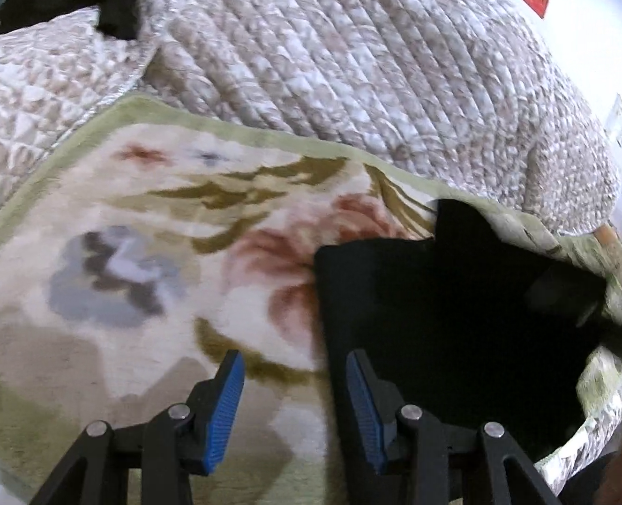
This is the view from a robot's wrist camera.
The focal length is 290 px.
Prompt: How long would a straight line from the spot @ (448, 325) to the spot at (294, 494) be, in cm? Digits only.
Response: 14.7

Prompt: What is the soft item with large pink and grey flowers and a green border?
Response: It is a floral blanket.

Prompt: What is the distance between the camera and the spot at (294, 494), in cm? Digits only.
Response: 10.2

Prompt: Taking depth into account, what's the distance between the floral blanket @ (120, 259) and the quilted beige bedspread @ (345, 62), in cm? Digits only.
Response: 45.5

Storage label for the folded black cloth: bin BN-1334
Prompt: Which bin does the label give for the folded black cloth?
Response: The label gives bin BN-1334.

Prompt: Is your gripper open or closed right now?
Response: It is open.

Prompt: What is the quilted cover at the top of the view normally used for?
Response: It is normally used to cover a bed.

